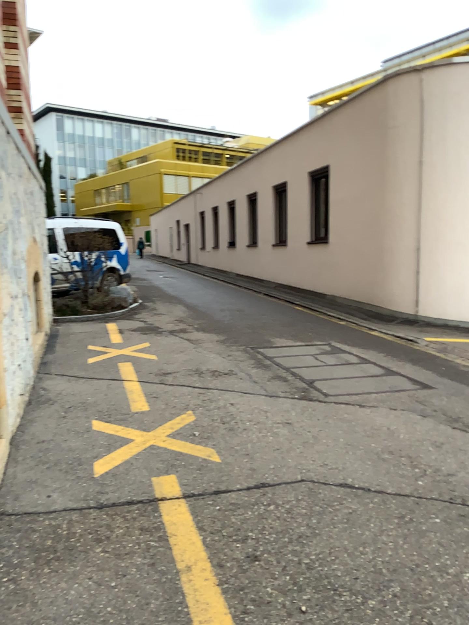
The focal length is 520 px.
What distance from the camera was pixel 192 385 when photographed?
16.2 feet

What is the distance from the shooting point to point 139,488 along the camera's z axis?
9.69ft

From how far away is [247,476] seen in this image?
124 inches

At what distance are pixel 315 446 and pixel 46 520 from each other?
1.82 m

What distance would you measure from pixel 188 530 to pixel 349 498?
0.94m

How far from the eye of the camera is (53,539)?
96.6 inches

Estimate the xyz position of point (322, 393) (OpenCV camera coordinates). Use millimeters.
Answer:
(842, 828, 4879)

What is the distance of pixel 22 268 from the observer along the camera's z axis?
4.24 meters

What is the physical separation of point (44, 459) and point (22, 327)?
1240 mm

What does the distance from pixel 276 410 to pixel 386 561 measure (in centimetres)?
208

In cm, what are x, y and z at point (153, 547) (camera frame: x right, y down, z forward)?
(-37, 113, 242)

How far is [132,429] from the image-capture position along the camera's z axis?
3816 millimetres

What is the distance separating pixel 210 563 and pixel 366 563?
70 centimetres

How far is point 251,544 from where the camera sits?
8.05 ft

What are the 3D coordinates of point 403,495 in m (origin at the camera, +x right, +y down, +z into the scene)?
(0.97, 1.08, 2.93)

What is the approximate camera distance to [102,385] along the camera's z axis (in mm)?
4875

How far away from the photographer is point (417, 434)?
3.87 m
